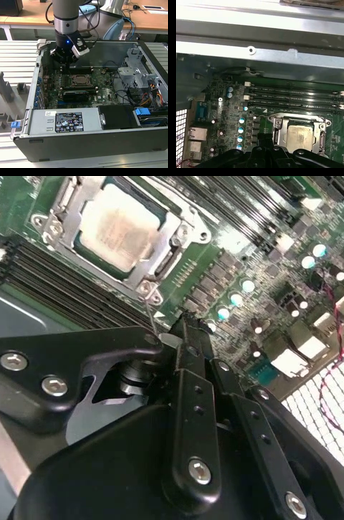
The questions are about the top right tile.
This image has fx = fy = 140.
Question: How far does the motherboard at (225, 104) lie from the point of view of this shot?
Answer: 0.220 m.

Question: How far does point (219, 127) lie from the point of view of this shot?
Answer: 0.217 m.

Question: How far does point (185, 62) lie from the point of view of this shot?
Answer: 0.112 m.

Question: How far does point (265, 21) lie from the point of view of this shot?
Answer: 0.257 m.

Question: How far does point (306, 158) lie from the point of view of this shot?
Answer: 0.102 m.

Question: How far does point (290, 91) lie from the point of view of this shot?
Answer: 0.224 m.

